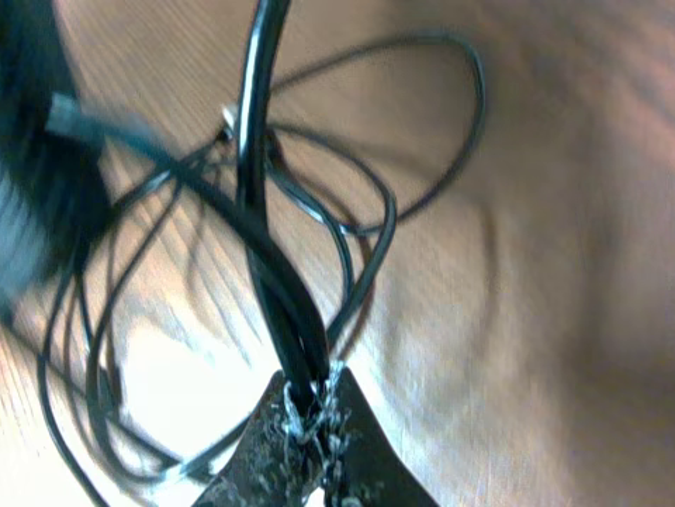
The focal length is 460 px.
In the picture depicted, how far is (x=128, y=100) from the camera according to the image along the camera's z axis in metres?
0.280

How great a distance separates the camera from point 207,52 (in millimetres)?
268

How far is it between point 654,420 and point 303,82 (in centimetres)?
20.7

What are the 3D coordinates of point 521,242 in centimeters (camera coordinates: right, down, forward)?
(7.2, -0.4, 18.6)

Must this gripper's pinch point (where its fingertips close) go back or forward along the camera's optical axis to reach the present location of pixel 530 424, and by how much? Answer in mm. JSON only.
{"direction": "forward", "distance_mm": 74}

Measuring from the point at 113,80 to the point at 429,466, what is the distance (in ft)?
0.953

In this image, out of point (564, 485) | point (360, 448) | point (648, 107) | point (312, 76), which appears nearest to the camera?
point (360, 448)

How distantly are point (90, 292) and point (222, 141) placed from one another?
0.114m

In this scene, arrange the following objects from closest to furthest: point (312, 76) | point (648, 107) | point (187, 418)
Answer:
point (648, 107) < point (187, 418) < point (312, 76)

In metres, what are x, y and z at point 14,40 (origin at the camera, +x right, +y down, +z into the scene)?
(-0.043, -0.028, 0.057)

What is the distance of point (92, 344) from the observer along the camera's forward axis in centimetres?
23.9

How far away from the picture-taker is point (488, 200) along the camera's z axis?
7.63 inches

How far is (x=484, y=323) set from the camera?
182mm

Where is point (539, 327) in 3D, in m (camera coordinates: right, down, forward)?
(0.075, 0.028, 0.176)

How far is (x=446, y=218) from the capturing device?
7.76 inches

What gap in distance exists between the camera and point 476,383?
177 mm

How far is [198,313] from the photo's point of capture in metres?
0.223

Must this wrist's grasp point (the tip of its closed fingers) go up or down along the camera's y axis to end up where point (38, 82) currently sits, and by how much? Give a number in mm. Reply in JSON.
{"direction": "up", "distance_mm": 58}

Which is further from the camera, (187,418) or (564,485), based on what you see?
(187,418)

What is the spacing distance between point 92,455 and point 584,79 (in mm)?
286

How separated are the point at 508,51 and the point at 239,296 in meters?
0.166

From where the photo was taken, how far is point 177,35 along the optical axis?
280mm

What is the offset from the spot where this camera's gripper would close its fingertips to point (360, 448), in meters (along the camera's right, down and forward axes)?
(0.011, -0.006, -0.027)

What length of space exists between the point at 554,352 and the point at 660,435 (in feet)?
0.126

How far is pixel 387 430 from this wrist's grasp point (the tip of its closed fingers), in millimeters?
98

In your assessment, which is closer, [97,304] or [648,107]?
[648,107]

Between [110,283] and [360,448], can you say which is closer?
[360,448]
